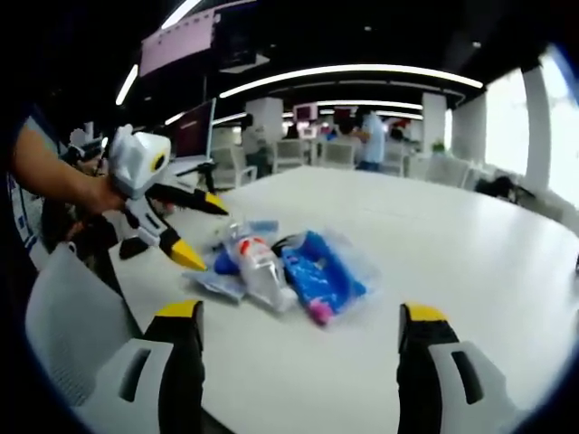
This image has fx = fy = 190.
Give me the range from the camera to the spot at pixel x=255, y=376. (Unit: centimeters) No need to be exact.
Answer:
The camera is 15 centimeters from the spot at pixel x=255, y=376.
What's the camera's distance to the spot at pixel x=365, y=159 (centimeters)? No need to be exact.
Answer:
Looks like 242 centimeters.
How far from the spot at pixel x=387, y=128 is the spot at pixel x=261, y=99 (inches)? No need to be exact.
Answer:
Roughly 152 inches in a straight line.
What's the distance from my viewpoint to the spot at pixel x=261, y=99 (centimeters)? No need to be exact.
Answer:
It's about 481 centimeters away.
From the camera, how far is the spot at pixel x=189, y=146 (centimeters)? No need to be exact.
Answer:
The spot at pixel x=189, y=146 sits about 68 centimeters away.
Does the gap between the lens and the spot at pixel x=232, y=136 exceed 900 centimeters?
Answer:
nope
